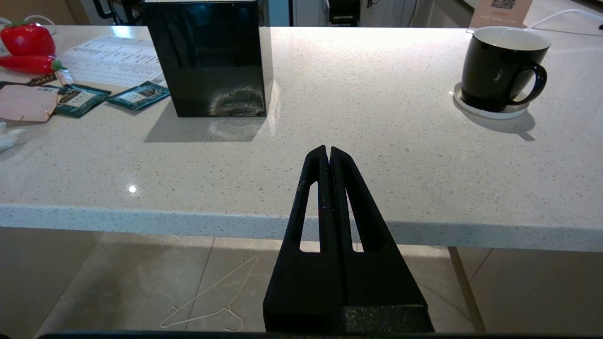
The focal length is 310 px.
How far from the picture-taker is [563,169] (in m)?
0.36

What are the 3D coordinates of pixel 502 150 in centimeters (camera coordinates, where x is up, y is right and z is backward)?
(2.8, 25.6, -38.5)

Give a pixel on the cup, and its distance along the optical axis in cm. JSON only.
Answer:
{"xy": [499, 65], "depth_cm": 39.8}

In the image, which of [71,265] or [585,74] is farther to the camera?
[71,265]

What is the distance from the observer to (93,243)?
133.4 cm

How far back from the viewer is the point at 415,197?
33.2cm

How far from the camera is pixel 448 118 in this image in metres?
0.44

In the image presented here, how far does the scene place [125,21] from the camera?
130.7 cm

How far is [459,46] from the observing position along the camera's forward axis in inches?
25.29

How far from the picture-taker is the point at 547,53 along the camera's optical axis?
60.4 centimetres

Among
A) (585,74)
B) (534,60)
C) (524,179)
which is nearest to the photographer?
(524,179)

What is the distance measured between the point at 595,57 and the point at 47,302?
176.6 cm

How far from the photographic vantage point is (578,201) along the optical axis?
1.053 feet

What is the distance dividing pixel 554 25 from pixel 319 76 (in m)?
0.62

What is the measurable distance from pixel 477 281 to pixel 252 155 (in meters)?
1.10

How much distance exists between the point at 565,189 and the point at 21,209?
61.4 cm

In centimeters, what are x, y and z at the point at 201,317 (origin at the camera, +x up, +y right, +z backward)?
(-54.3, -37.6, -113.0)

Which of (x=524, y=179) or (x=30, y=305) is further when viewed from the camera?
(x=30, y=305)
